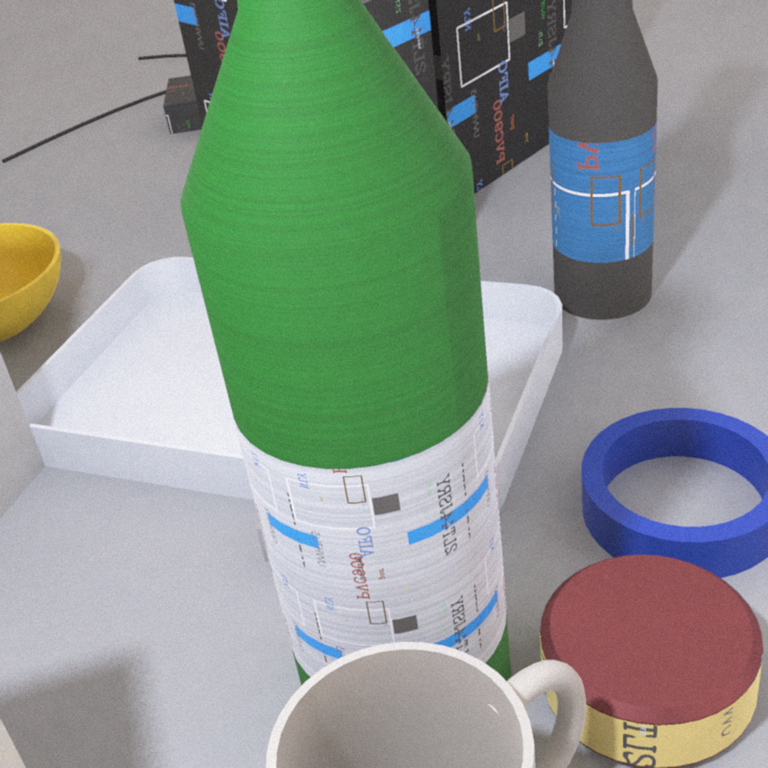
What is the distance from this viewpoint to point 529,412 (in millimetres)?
578

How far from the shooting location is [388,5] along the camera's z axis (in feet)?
2.006

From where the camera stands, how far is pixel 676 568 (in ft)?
1.477

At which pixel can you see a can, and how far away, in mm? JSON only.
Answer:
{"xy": [656, 658], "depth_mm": 415}

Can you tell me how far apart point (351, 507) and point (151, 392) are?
333 mm

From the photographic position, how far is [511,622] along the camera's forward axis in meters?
0.483

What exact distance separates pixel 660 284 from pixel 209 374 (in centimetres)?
28.6

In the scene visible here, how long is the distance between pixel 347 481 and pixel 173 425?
0.991ft

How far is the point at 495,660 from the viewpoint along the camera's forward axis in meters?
0.425

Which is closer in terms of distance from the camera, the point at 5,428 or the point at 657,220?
the point at 5,428

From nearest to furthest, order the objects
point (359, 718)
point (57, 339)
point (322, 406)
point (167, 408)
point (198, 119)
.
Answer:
point (322, 406)
point (359, 718)
point (167, 408)
point (57, 339)
point (198, 119)

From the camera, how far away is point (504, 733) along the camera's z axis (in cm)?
35.2

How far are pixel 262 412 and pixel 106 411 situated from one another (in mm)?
330

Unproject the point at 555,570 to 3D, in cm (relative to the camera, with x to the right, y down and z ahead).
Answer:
(7.9, 8.6, 50.5)

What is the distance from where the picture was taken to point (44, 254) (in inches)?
29.84

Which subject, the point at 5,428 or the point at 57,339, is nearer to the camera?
the point at 5,428

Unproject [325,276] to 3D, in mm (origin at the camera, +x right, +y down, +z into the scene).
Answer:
(-16, -29, 299)

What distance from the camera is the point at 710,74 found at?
3.113 feet
